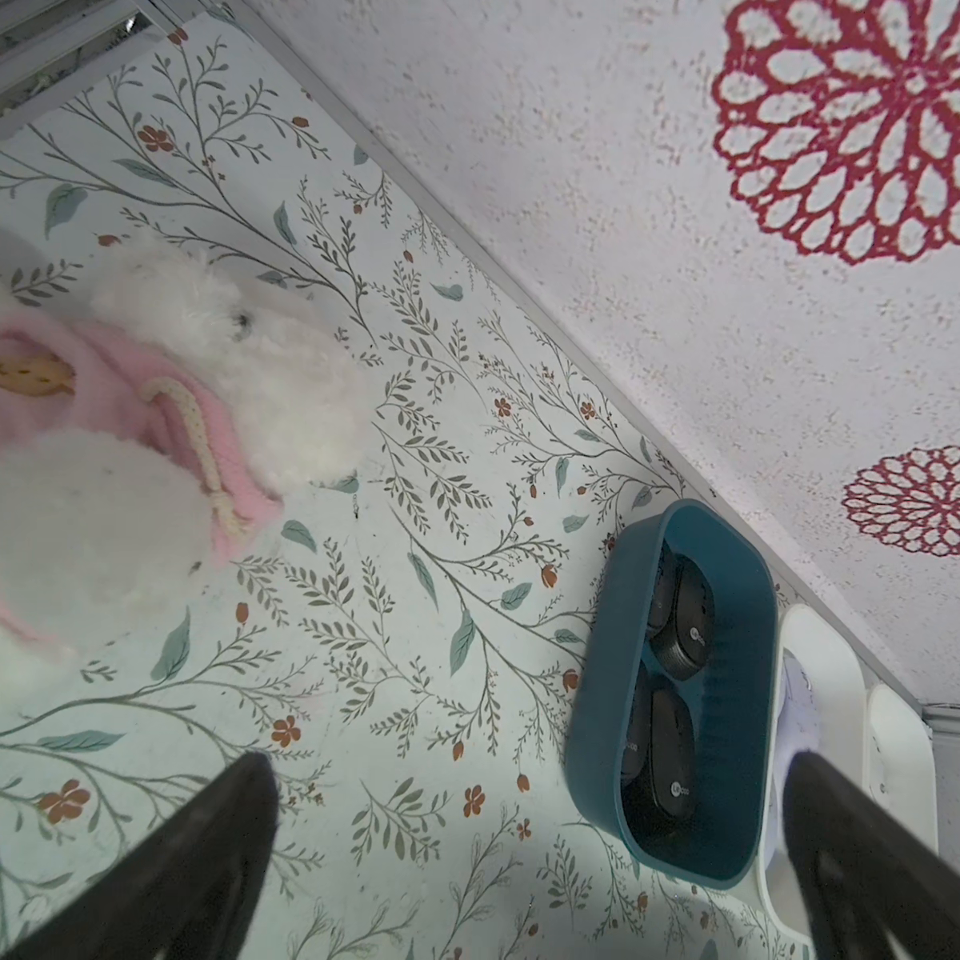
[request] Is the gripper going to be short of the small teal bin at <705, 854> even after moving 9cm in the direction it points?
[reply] Yes
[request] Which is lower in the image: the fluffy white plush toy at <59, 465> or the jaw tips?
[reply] The jaw tips
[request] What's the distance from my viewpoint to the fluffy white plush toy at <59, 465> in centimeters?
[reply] About 12cm
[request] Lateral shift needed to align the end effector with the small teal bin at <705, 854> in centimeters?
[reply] 12cm right
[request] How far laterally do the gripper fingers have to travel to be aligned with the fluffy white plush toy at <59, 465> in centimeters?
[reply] 11cm left
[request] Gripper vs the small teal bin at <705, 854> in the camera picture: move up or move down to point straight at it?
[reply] Down
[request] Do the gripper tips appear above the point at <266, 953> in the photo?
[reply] Yes
